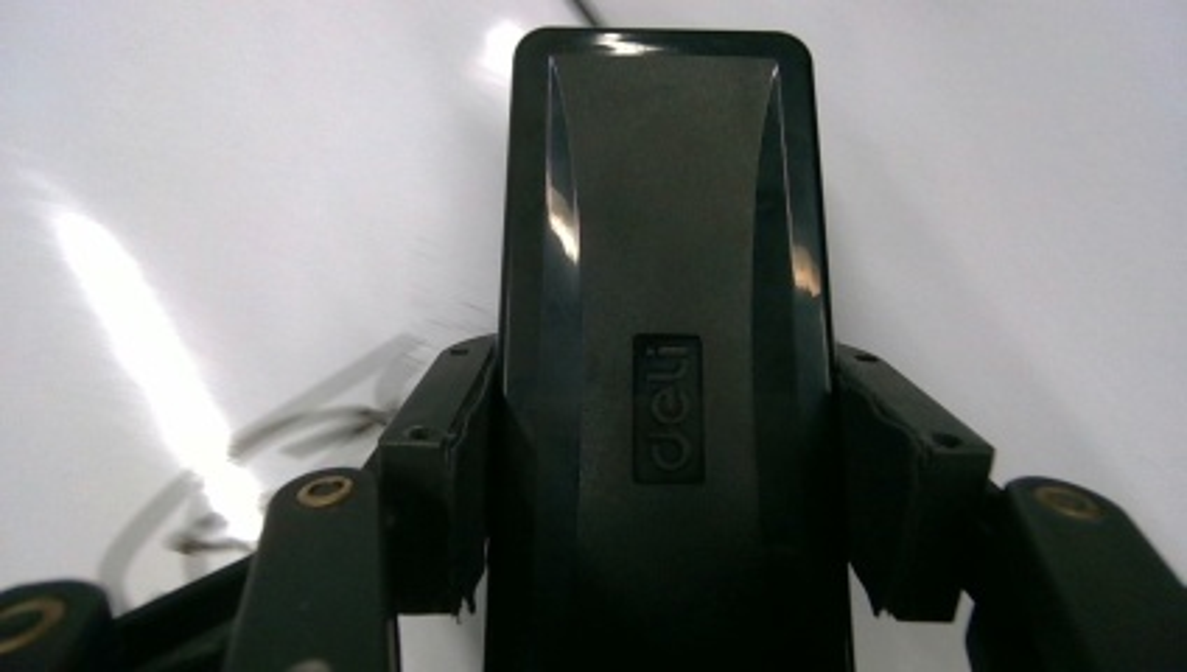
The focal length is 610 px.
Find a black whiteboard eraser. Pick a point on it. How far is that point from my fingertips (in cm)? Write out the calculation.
Where the fingertips would meet: at (640, 382), depth: about 11.2 cm
Black whiteboard eraser: at (659, 368), depth: about 7.8 cm
Ahead = object depth - fingertip depth = 7.8 - 11.2 = -3.4 cm
Right of the fingertips: about 0.0 cm
Down from the fingertips: about -0.4 cm
Distance = sqrt(ahead^2 + right^2 + down^2) = sqrt((-3.4)^2 + 0.0^2 + (-0.4)^2) = 3.4 cm
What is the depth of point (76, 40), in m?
0.121
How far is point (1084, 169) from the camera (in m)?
0.143
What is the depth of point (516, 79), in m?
0.086
